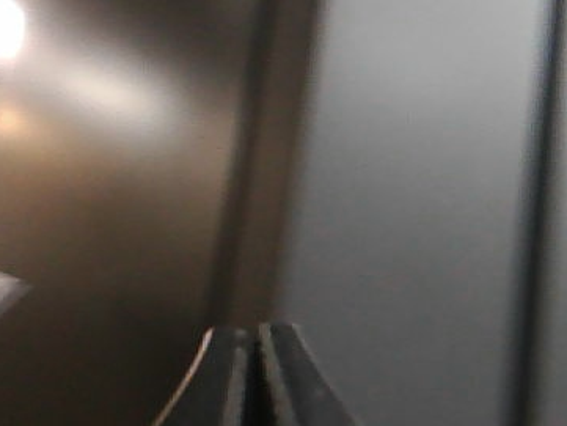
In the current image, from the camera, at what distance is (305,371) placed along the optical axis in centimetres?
10.0

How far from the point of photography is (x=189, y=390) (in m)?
0.095

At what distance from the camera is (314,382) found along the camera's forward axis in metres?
0.097

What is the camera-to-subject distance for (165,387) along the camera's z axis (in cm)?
91.4

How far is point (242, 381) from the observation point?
0.097 meters

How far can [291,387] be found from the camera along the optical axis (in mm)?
96
